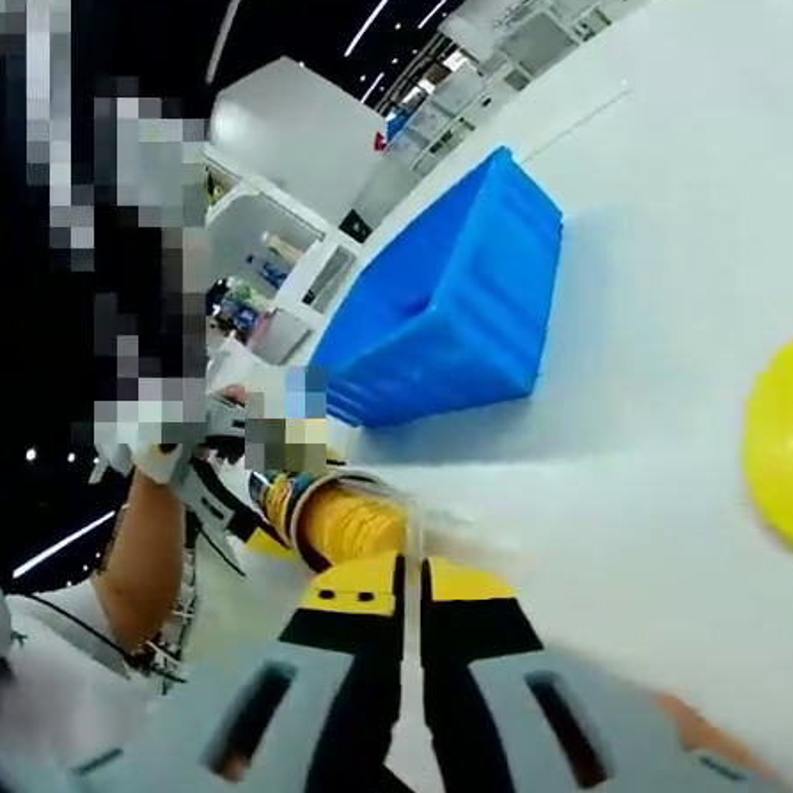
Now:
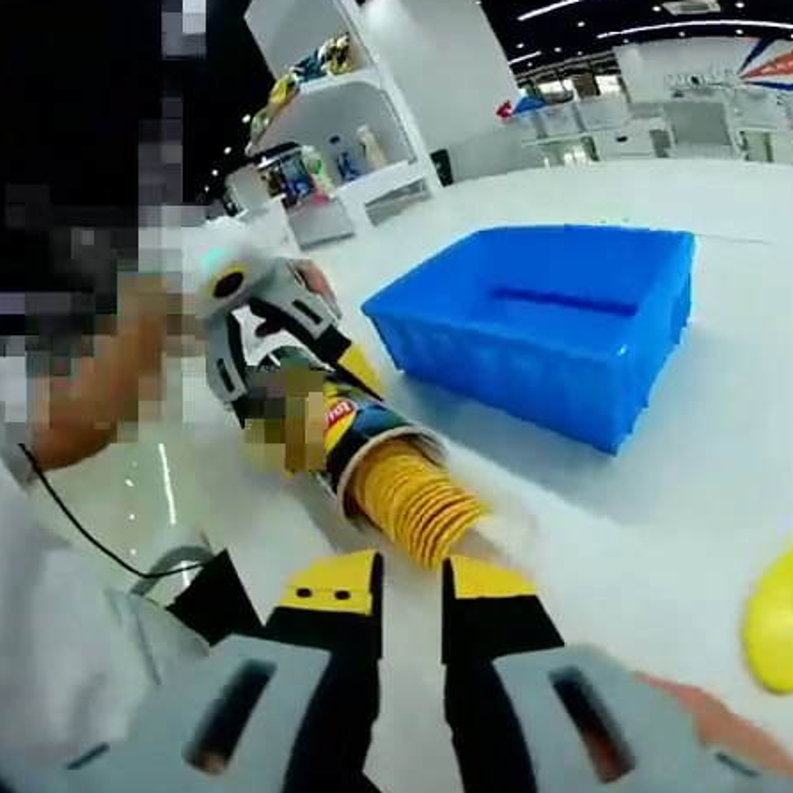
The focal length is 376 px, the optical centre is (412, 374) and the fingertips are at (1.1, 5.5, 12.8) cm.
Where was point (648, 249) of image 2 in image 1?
[469, 190]
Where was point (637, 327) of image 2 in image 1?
[454, 269]
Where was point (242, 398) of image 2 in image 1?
[233, 520]
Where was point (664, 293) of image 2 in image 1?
[483, 220]
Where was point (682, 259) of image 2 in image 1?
[491, 180]
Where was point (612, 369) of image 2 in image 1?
[454, 322]
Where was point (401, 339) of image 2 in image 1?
[347, 399]
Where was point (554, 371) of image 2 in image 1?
[421, 355]
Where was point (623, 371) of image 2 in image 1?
[470, 317]
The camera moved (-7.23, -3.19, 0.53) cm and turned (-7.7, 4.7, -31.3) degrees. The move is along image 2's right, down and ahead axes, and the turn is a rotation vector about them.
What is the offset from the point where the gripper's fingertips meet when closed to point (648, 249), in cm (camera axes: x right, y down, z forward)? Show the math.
Same point in image 1: (469, 190)
Lens distortion: too large to triangulate
Estimated depth: about 23.5 cm
Right of the camera: about 18.0 cm
Down from the camera: about -9.6 cm
Offset = (right, down, depth) - fingertips = (18.0, -9.6, 23.5) - (1.1, 5.5, 12.8) = (16.9, -15.1, 10.7) cm
Would closing now pinch that exact spot? no
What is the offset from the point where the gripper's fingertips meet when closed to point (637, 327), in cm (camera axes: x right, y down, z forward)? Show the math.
Same point in image 1: (454, 269)
Lens distortion: too large to triangulate
Estimated depth: about 15.2 cm
Right of the camera: about 10.5 cm
Down from the camera: about -2.2 cm
Offset = (right, down, depth) - fingertips = (10.5, -2.2, 15.2) - (1.1, 5.5, 12.8) = (9.4, -7.7, 2.4) cm
Would closing now pinch that exact spot? no
